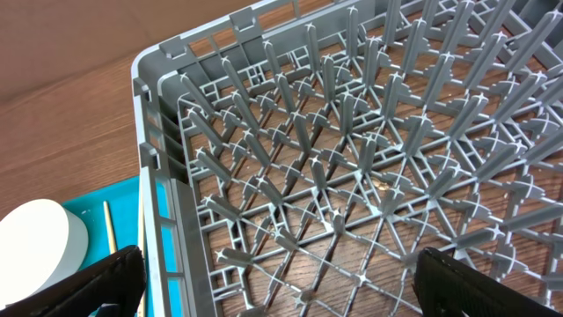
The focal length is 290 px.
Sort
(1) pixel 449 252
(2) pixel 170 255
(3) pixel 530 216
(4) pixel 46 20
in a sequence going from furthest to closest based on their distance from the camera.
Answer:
(4) pixel 46 20 → (2) pixel 170 255 → (1) pixel 449 252 → (3) pixel 530 216

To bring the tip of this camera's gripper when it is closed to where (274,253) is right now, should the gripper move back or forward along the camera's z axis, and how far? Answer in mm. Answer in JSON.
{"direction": "forward", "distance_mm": 216}

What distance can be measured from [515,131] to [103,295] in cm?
39.4

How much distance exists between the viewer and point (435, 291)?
8.3 centimetres

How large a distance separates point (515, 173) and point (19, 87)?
800mm

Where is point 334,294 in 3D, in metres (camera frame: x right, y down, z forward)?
(0.057, 0.141, 0.291)

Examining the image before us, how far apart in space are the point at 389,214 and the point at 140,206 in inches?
12.08

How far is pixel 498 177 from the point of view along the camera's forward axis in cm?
30.2

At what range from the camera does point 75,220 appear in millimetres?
362

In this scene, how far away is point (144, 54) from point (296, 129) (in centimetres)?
21.8

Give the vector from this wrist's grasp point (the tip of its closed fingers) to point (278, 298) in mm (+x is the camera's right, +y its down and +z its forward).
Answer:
(0, 115, 206)

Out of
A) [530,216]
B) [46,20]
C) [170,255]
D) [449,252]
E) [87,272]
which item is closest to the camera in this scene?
[87,272]

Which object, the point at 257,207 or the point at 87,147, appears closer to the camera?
the point at 257,207

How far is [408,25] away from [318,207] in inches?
11.14

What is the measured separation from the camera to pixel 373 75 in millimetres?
349

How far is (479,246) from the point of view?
10.95 inches

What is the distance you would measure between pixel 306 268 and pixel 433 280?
9.31 inches

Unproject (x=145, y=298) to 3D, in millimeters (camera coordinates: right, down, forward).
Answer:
(-156, 166, 331)

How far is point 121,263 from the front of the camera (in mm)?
82

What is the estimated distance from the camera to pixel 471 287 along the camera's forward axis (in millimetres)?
69

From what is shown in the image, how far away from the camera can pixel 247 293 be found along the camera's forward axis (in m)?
0.30

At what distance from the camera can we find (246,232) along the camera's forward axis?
334 millimetres

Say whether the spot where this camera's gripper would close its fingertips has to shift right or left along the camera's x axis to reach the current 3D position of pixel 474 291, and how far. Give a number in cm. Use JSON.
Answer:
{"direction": "right", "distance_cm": 4.7}

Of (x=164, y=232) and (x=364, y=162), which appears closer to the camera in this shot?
(x=364, y=162)

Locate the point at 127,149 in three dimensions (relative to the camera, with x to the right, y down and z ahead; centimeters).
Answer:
(-23.3, -1.2, 43.7)

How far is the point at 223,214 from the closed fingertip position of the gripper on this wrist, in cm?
21.6
